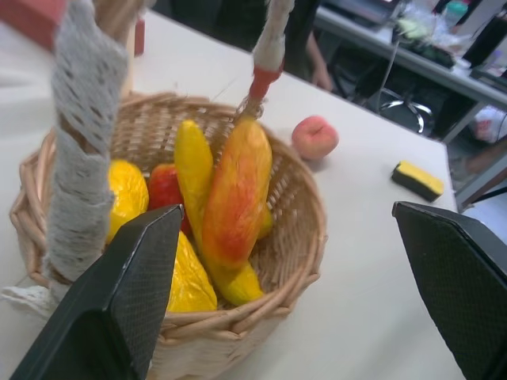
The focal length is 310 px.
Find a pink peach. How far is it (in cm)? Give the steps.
Location: (315, 138)
Endpoints: (299, 123), (328, 153)
Span in pixels = sqrt((328 - 299)**2 + (153 - 123)**2) = 42 px
Real span ~ 5.8 cm
Distance from the camera = focal length * real span / span in pixels = 310 * 5.8 / 42 = 42.8 cm
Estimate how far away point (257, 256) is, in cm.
29.1
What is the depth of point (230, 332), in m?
0.145
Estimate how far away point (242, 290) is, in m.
0.234
